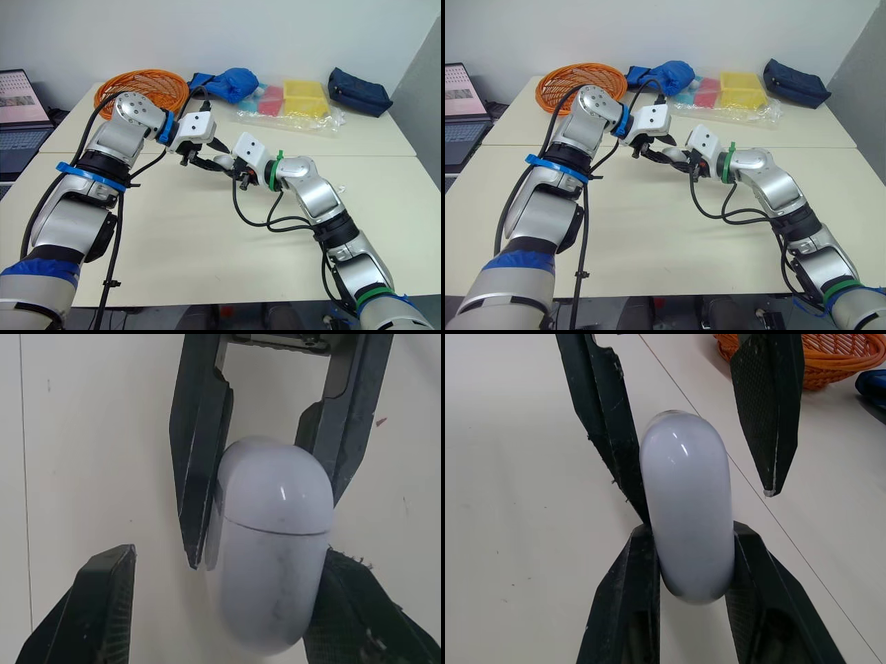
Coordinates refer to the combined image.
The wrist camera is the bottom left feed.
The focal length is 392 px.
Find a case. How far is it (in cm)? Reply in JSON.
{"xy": [271, 542], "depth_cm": 7.3}
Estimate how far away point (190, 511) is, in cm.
10.2
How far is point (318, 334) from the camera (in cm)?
11.5
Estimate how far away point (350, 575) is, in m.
0.072
